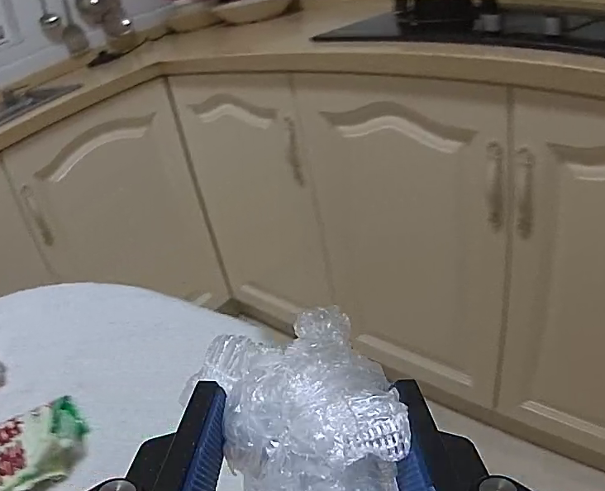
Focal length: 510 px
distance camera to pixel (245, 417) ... 0.11 metres
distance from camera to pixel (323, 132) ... 0.85 metres
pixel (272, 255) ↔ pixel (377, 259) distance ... 0.31 metres
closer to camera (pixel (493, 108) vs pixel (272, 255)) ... Pixel (493, 108)
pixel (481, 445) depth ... 0.94 metres
